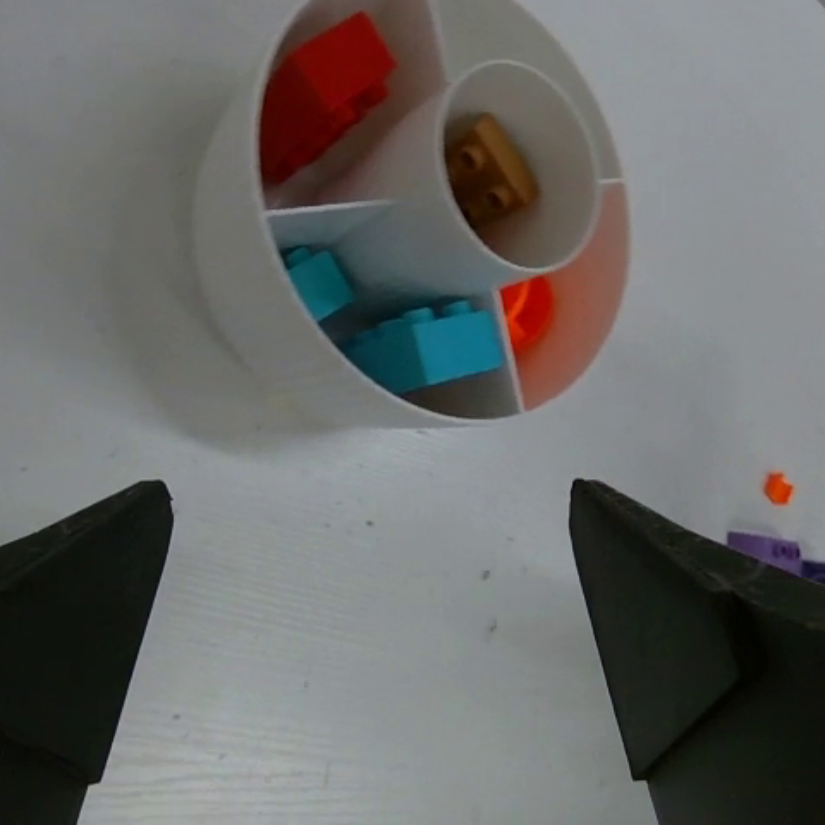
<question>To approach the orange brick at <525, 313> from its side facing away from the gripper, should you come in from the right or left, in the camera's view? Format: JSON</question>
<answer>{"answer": "right"}</answer>
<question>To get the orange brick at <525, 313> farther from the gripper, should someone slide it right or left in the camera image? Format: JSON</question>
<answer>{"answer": "right"}</answer>
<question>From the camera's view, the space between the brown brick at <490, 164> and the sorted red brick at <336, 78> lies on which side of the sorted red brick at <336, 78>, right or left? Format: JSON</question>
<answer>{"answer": "right"}</answer>
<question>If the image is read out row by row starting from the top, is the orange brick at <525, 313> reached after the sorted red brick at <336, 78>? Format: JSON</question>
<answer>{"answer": "yes"}</answer>
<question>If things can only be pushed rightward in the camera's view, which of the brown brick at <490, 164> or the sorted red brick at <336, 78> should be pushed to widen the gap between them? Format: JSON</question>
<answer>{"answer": "the brown brick"}</answer>
